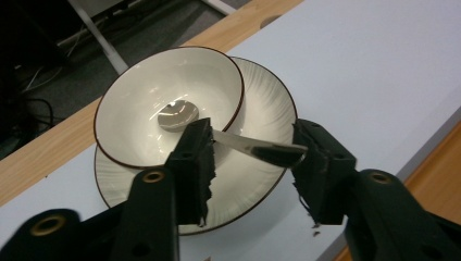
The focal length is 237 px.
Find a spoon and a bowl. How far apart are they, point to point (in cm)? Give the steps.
Spoon: pixel (176, 115), depth ≈ 21.3 cm
Bowl: pixel (135, 109), depth ≈ 20.4 cm
Difference across the image ≈ 3.4 cm
Depth difference = 21.3 − 20.4 = 0.9 cm
Distance = √(difference across the image² + depth difference²) = √(3.4² + 0.9²) = 3.5 cm
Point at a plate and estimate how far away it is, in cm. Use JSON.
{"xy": [261, 109], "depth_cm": 22.8}
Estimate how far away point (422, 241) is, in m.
0.05
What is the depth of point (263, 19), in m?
0.36
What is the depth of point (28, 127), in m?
1.27
